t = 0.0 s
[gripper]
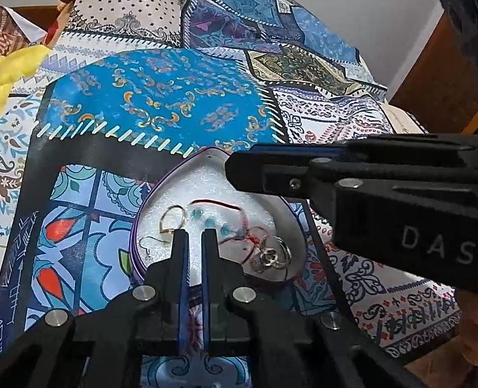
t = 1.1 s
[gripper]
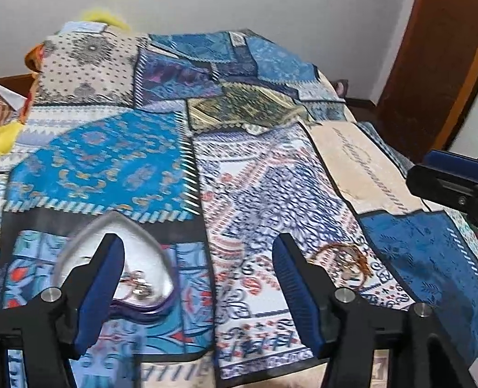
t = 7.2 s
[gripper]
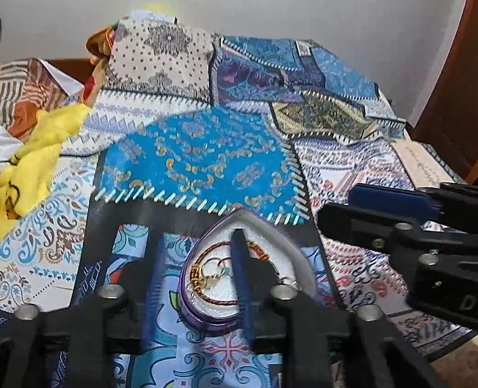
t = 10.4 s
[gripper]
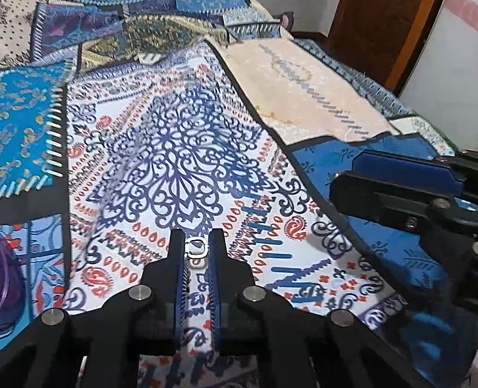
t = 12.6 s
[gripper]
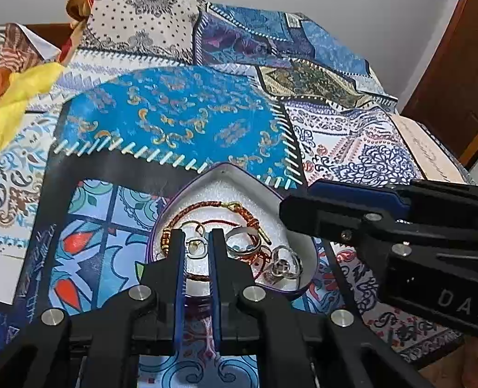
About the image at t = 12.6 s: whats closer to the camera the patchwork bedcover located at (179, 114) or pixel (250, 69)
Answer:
patchwork bedcover located at (179, 114)
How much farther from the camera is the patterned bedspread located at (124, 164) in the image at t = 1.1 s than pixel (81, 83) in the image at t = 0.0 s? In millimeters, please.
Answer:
119
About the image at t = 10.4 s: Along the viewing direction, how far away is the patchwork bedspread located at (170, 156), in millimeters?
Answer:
168
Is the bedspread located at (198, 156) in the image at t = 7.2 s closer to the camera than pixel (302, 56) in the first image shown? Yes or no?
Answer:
yes
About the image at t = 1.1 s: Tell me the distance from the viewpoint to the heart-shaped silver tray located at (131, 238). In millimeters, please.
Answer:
231
